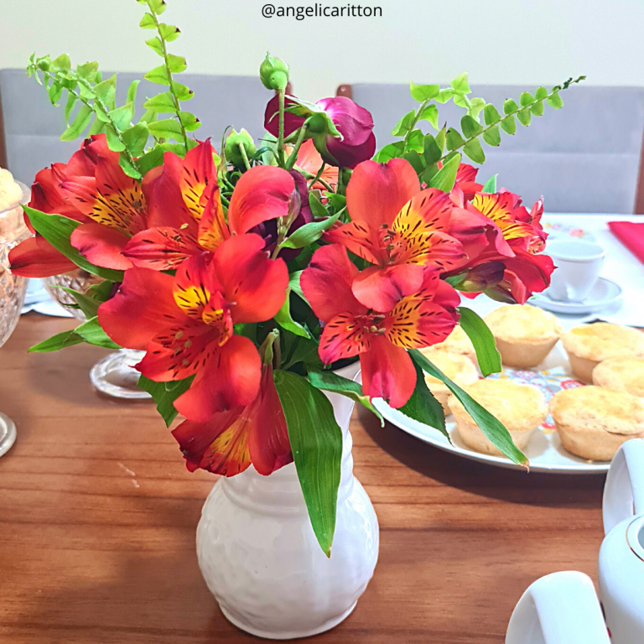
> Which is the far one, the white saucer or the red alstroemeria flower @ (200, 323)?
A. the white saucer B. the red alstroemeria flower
A
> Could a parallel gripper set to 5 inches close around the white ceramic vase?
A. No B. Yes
B
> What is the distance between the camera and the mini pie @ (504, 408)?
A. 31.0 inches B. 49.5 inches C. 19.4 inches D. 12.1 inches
A
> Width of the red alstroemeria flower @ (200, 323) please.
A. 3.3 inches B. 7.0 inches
A
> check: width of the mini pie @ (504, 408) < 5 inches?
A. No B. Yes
B
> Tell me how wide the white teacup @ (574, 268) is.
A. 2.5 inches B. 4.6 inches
A
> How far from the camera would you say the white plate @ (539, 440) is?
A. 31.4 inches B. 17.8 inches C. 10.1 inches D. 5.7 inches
A
